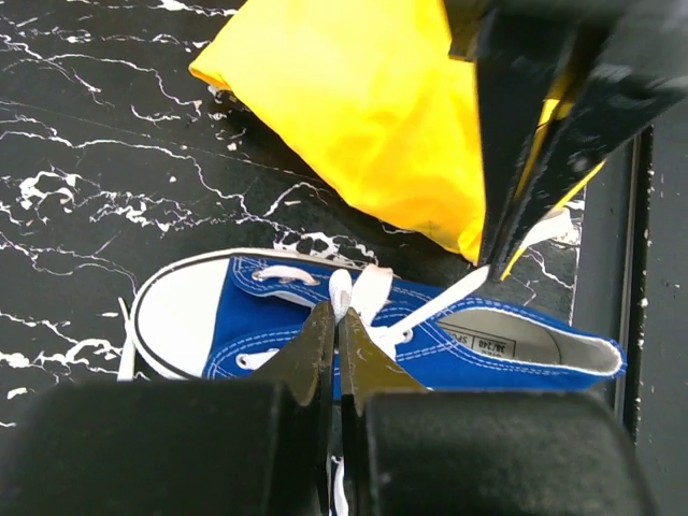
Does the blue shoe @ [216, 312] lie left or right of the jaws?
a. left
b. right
a
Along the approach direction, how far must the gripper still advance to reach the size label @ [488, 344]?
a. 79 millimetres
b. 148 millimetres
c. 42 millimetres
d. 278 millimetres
c
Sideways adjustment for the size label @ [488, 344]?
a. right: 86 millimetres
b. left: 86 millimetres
a
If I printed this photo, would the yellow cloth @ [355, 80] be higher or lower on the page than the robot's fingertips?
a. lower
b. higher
b
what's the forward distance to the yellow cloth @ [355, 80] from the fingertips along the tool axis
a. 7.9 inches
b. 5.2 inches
a
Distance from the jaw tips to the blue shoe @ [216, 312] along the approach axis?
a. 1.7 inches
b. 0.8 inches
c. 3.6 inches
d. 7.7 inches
a
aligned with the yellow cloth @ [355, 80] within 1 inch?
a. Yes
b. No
a
